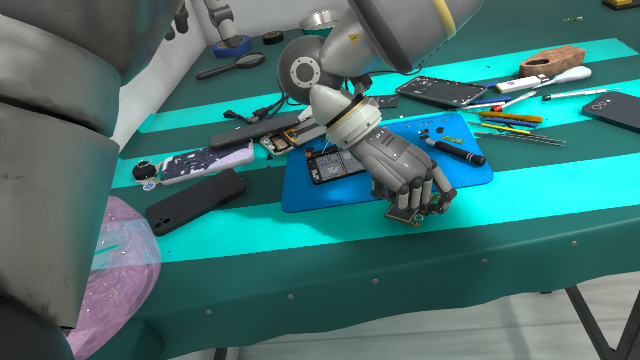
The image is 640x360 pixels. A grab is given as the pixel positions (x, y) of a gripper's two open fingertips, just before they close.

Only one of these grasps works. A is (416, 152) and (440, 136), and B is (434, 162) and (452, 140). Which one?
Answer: B

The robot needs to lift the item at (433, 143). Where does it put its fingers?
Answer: [[442, 164], [468, 147]]

